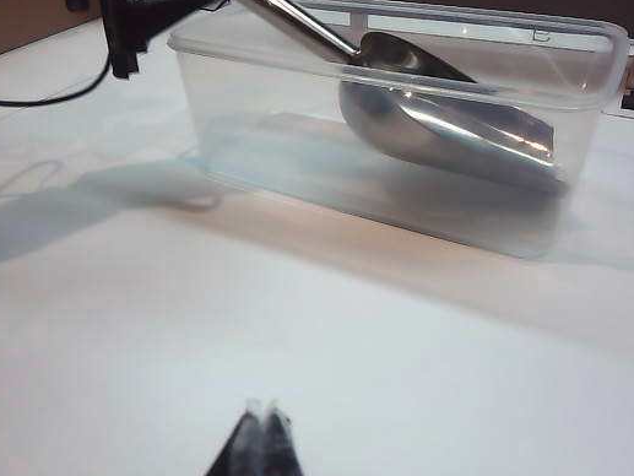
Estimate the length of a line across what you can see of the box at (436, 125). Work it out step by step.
Actual size: about 26.1 cm
Opposite edges: (188, 99), (589, 142)
Size in pixels = sqrt((589 - 188)^2 + (142 - 99)^2) = 403 px
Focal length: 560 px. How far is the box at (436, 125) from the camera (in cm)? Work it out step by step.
Distance = focal length * actual size / size in pixels = 560 * 26.1 / 403 = 36.3 cm
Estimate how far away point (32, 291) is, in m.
0.331
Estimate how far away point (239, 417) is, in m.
0.251
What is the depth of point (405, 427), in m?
0.244
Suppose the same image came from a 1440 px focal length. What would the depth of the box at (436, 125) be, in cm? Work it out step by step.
Distance = focal length * actual size / size in pixels = 1440 * 26.1 / 403 = 93.3 cm
